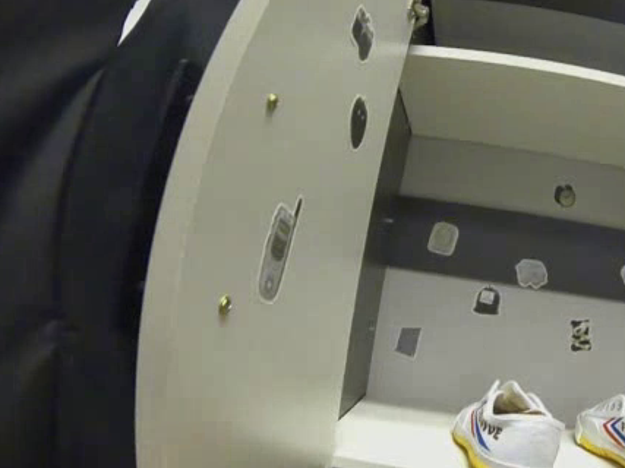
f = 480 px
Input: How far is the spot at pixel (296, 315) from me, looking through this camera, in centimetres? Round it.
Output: 26 centimetres
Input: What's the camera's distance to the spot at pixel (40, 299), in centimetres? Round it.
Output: 78 centimetres
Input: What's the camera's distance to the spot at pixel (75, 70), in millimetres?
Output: 878 millimetres
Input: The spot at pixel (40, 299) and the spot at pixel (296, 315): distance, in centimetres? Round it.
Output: 73 centimetres
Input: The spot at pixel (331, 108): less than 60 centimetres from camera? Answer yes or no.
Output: yes
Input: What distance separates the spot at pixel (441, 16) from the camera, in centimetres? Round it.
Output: 59 centimetres
